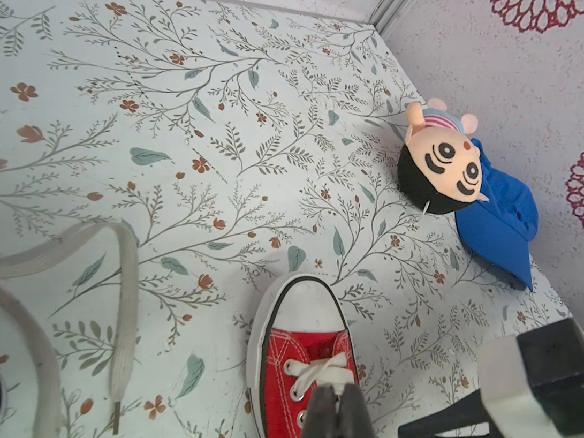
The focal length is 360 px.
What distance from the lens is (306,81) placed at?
497 mm

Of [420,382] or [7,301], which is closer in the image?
[7,301]

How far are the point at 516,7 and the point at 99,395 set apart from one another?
747 mm

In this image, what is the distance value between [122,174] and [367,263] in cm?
24.5

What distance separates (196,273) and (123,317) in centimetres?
5.7

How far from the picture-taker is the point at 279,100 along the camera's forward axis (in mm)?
452

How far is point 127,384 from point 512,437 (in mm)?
226

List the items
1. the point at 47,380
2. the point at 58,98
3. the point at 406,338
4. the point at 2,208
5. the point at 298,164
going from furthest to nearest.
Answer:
the point at 298,164 > the point at 406,338 > the point at 58,98 > the point at 2,208 > the point at 47,380

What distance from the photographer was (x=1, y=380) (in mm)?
227

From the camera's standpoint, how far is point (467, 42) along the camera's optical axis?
0.64 metres

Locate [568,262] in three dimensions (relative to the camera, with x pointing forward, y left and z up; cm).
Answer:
(60.9, -52.0, -7.7)

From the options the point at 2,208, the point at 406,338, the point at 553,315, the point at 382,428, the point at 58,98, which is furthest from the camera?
the point at 553,315

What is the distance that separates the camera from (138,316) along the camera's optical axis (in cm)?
27.5

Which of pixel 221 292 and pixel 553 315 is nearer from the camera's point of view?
pixel 221 292

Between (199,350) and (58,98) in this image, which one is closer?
(199,350)

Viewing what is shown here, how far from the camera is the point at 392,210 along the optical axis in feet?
1.49

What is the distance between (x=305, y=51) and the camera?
0.53 metres

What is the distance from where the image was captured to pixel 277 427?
25.3 centimetres

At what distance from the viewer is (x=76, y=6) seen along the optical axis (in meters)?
0.38

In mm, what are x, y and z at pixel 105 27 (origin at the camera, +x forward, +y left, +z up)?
(382, 181, 180)

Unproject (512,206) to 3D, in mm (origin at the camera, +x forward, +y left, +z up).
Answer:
(565, -377, 20)

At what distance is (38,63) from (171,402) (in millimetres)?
280

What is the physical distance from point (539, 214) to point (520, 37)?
30.8 cm
